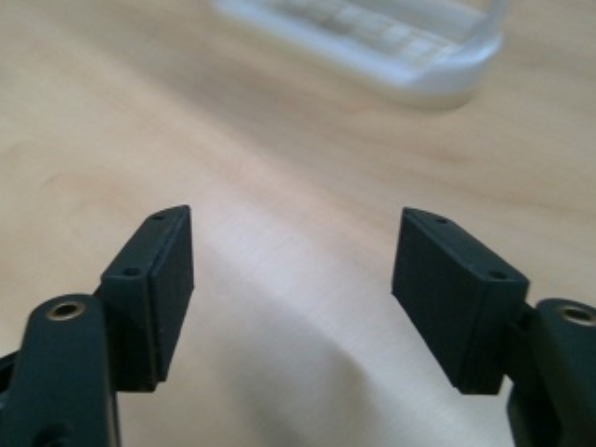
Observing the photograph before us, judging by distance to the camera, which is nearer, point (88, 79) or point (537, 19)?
point (88, 79)

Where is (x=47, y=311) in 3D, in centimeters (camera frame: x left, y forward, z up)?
(3.9, 5.9, -1.4)

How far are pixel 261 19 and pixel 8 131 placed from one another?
14.5 centimetres

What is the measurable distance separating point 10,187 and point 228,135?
0.09 m

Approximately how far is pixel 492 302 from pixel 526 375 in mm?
13

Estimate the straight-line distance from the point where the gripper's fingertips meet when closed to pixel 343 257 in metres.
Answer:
0.04

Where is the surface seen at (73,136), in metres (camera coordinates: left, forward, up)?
(0.102, 0.175, 0.039)

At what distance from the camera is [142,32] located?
23.4 cm

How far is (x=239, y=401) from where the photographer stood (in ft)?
0.38

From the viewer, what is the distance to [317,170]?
0.18 meters

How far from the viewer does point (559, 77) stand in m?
0.24

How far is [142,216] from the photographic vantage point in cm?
15.2

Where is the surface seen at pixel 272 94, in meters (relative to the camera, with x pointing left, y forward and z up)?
(0.013, 0.208, 0.067)

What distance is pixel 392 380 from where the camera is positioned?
125 millimetres

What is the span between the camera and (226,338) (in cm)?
12.7

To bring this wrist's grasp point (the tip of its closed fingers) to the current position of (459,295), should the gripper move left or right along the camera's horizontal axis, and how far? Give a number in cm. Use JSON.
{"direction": "right", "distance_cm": 3.2}

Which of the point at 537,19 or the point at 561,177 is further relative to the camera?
the point at 537,19

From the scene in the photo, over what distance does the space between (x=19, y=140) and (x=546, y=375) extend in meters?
0.20

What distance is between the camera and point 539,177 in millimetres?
187

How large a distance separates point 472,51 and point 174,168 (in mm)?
149

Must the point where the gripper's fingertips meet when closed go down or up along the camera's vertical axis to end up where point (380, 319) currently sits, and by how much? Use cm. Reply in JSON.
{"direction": "down", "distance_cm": 2.5}

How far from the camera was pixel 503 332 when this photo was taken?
76 mm

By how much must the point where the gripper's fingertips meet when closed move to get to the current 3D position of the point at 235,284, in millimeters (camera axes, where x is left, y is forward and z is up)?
(20, 26, -14)

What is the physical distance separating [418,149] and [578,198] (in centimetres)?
6.8

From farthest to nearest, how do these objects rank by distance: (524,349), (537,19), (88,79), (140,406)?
(537,19), (88,79), (140,406), (524,349)

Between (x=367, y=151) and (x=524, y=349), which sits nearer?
(x=524, y=349)

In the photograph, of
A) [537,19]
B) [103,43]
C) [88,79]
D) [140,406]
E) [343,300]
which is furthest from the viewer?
[537,19]
